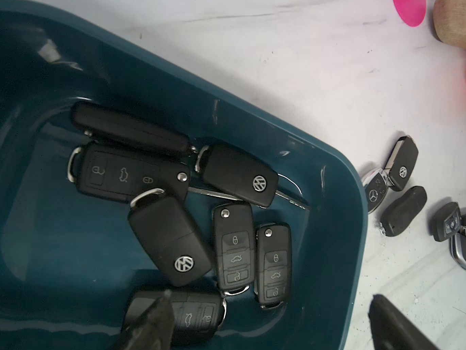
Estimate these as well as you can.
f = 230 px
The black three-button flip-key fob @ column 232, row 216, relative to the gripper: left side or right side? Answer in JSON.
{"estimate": "left"}
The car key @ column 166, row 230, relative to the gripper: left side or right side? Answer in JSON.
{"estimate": "left"}
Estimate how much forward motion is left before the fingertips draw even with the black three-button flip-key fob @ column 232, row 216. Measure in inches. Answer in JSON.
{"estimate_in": 3.1}
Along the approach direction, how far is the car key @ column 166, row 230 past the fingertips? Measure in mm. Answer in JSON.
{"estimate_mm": 51}
